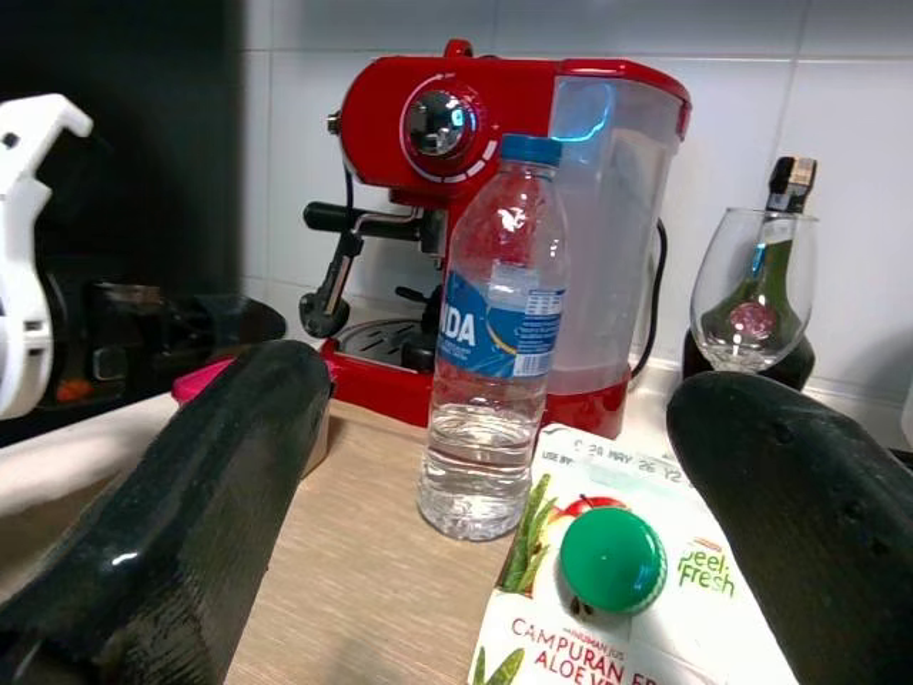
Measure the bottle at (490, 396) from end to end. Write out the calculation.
Real size ≈ 21.3 cm
Edge pixels: (472, 538), (524, 136)
Size in pixels = √((524 - 472)² + (538 - 136)²) = 405 px
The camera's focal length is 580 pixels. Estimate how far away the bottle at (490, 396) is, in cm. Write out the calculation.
Distance from the camera = focal length · real size / size in pixels = 580 · 21.3 / 405 = 30.5 cm
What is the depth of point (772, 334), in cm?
41.0
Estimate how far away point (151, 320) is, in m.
0.254
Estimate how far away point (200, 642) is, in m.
0.064
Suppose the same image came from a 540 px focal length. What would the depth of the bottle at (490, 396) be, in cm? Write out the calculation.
Distance from the camera = focal length · real size / size in pixels = 540 · 21.3 / 405 = 28.4 cm
